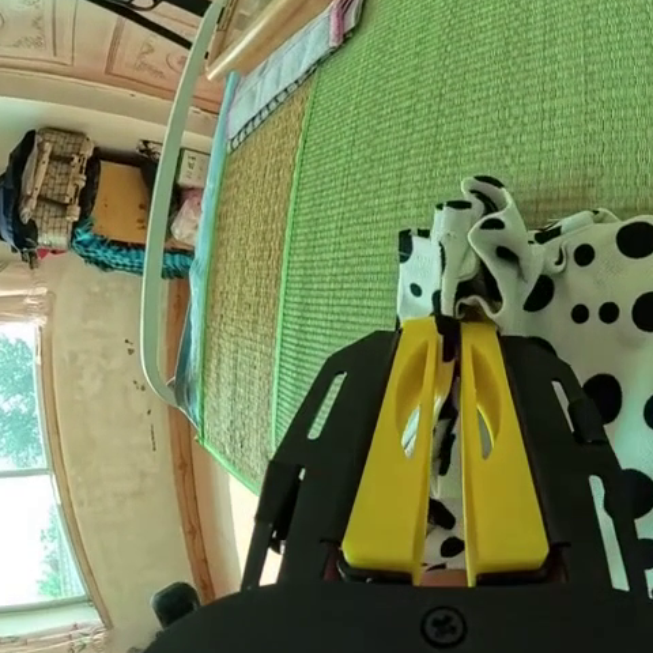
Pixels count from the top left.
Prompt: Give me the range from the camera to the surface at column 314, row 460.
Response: 7.9 centimeters

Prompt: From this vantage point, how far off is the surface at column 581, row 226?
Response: 15.5 centimeters

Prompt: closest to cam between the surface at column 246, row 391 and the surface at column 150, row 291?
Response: the surface at column 246, row 391

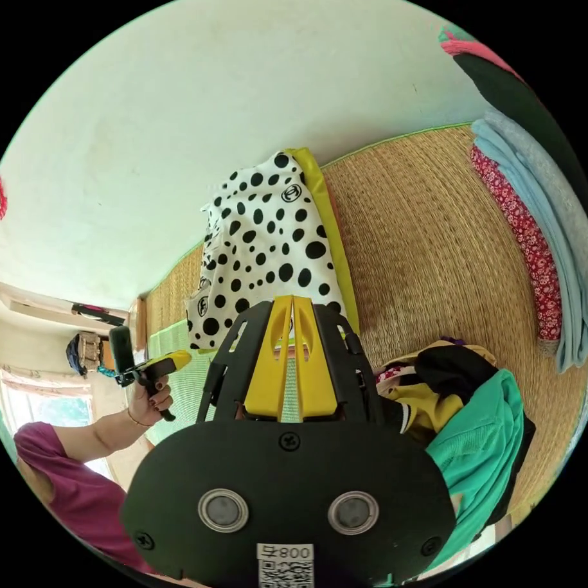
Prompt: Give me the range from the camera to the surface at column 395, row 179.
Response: 28.8 centimeters

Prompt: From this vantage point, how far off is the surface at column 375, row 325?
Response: 28.5 centimeters

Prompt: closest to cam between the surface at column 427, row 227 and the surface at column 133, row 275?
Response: the surface at column 427, row 227

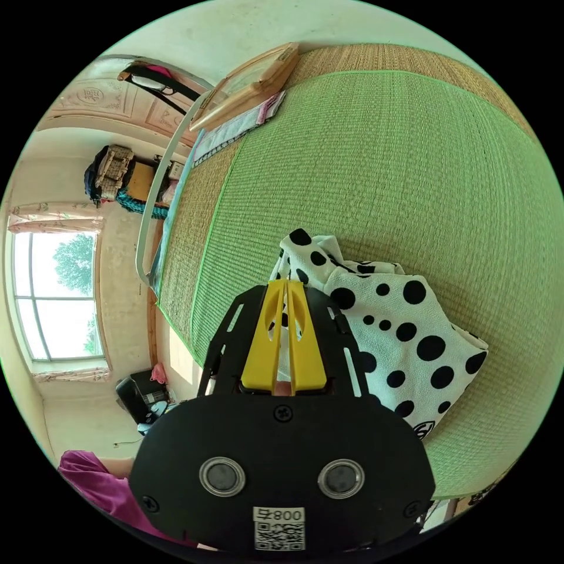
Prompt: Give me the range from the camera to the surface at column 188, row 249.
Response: 36.9 centimeters

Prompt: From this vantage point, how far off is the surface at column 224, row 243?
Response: 28.4 centimeters

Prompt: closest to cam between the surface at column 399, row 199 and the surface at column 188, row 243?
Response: the surface at column 399, row 199

